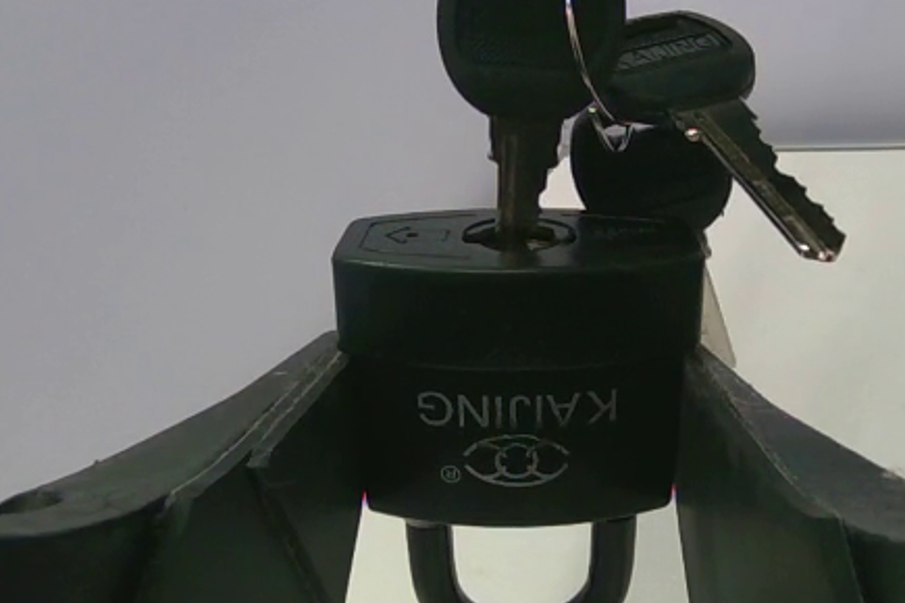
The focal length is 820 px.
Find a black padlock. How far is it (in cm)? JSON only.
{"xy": [516, 375], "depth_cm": 12.1}
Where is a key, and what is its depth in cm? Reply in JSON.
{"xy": [687, 65], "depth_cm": 13.0}
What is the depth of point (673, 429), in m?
0.130
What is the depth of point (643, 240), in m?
0.131
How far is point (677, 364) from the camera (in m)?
0.128
